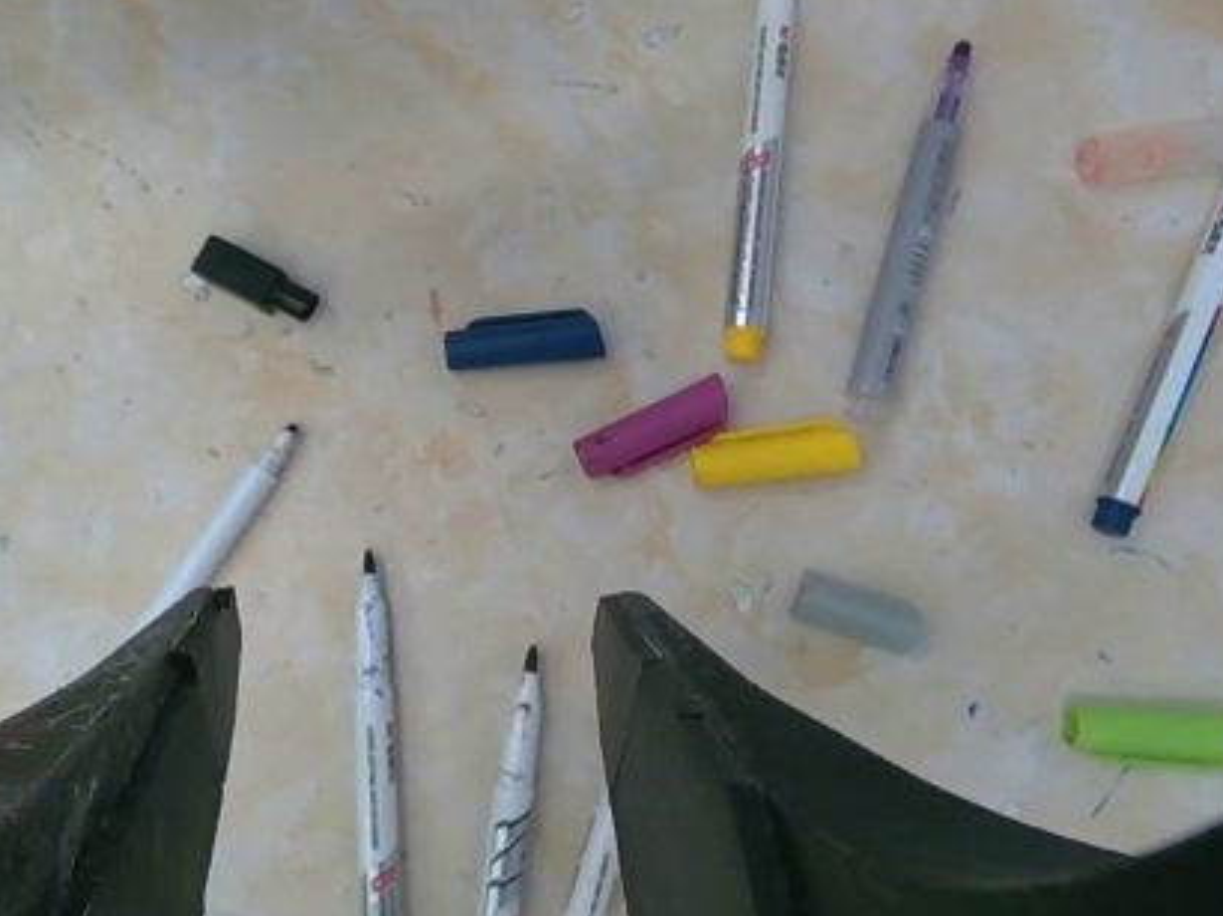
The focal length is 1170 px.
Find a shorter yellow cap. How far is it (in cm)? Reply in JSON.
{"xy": [818, 446], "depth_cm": 29.5}
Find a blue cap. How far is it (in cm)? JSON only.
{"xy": [541, 338], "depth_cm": 30.5}
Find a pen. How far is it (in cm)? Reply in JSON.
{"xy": [1170, 383], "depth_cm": 29.0}
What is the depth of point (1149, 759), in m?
0.282
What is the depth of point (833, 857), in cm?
6.8
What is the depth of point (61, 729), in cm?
9.8
